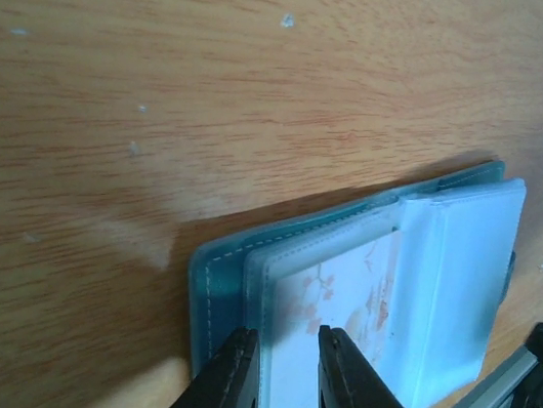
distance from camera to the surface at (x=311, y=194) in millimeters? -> approx. 110 mm
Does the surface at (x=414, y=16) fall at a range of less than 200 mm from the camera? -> yes
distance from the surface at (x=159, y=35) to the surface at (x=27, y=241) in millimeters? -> approx. 43 mm
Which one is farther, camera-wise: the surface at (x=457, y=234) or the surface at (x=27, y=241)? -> the surface at (x=457, y=234)
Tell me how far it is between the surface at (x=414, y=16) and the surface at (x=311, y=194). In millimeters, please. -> approx. 60 mm
